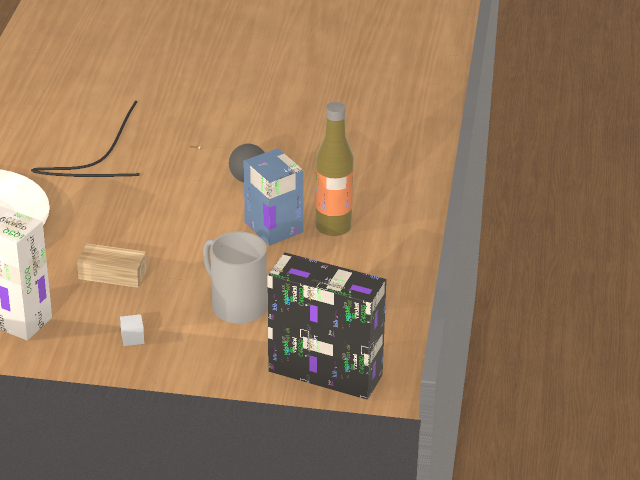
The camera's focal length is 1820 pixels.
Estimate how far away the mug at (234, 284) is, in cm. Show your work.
Real span ≈ 13.8 cm
Edges: (234, 232), (234, 322)
Span in the image = 322 − 232 = 90 px
Depth = focal length × real span / span in the image = 1820 × 13.8 / 90 = 279.1 cm
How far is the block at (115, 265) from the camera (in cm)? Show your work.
Real span ≈ 10.6 cm
Edges: (78, 260), (145, 270)
Span in the image = √((145 − 78)² + (270 − 260)²) = 68 px
Depth = focal length × real span / span in the image = 1820 × 10.6 / 68 = 283.7 cm
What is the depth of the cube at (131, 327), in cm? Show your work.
Real span ≈ 4.2 cm
Edges: (130, 316), (133, 344)
Span in the image = √((133 − 130)² + (344 − 316)²) = 28 px
Depth = focal length × real span / span in the image = 1820 × 4.2 / 28 = 273.0 cm
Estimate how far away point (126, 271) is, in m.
2.85
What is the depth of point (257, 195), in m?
2.94
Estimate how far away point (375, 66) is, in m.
3.41
